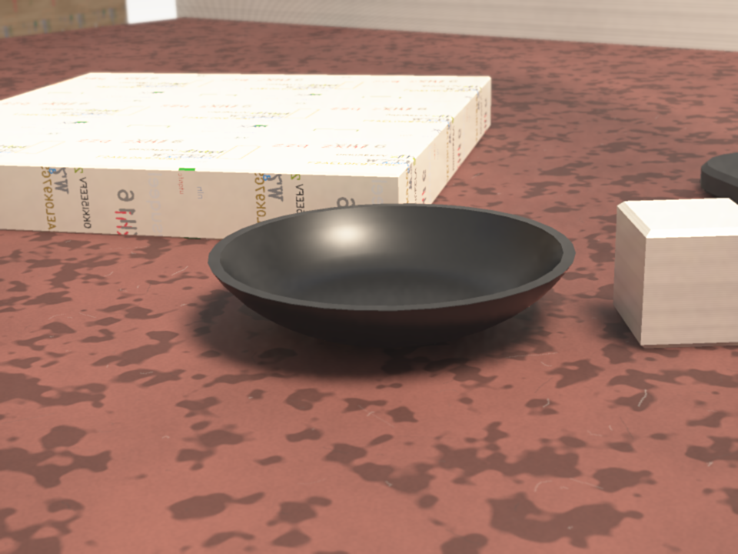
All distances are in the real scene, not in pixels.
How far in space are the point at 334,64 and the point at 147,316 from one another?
495mm

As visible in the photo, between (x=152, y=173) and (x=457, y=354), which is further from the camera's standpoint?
(x=152, y=173)

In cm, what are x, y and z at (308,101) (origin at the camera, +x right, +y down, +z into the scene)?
(-2.5, -7.3, 47.9)

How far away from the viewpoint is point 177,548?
0.627 ft

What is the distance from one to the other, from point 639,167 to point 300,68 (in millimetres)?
353

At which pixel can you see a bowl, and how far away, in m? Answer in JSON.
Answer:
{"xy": [391, 271], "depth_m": 0.319}

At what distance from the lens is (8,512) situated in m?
0.204

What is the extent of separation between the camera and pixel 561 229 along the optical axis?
14.57 inches

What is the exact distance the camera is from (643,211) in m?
0.277

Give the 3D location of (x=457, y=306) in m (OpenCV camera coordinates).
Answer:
(0.019, 0.006, 0.249)

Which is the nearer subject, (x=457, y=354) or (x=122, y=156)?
(x=457, y=354)

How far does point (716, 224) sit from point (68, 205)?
212mm

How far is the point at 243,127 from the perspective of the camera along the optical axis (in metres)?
0.428

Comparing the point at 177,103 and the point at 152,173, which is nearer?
the point at 152,173

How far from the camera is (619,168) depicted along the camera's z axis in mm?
452

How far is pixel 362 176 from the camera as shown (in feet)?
1.146

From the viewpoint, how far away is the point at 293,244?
0.319 meters

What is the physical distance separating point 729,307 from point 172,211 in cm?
18.2
